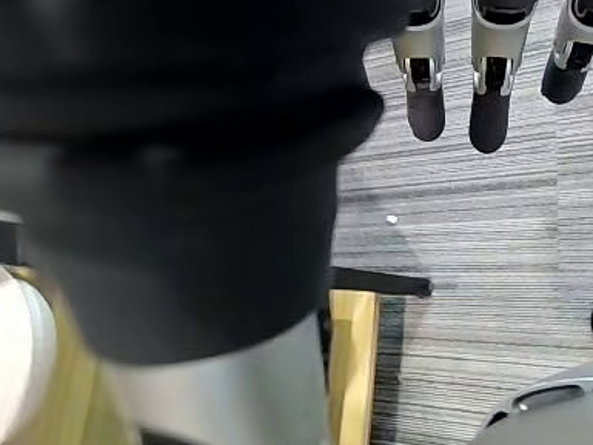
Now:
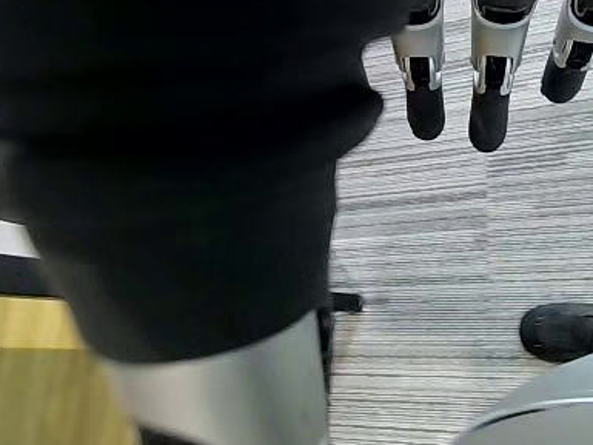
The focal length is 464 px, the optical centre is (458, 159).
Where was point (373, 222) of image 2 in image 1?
[441, 208]
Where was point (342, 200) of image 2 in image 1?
[410, 187]
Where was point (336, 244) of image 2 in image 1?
[405, 229]
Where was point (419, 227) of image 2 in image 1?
[486, 213]
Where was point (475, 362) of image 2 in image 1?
[544, 350]
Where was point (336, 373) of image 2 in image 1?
[406, 354]
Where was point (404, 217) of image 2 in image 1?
[471, 204]
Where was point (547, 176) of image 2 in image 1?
out of view
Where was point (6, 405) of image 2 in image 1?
hidden
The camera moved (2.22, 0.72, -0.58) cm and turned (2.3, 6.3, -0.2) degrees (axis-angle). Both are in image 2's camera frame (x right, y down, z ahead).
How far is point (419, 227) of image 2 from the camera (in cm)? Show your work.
Same point in image 1: (486, 213)
Lens distortion: small
Without the rotation = (486, 213) rotated by (-2.3, -6.3, 0.2) degrees = (435, 232)
Parallax in x = 435 - 419 = 16 px
Pixels from centre = 435 - 458 = -23 px
Depth = (focal length · move right - pixels from centre · move ahead) / parallax = (464 · 2.22 - (-23) · (-0.58)) / 16 = (1030.08 - 13.34) / 16 = 1016.74 / 16 = 63.5 cm
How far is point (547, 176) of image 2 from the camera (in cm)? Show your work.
Same point in image 1: out of view, so can't triangulate
Depth by eye ≈ 60.9 cm
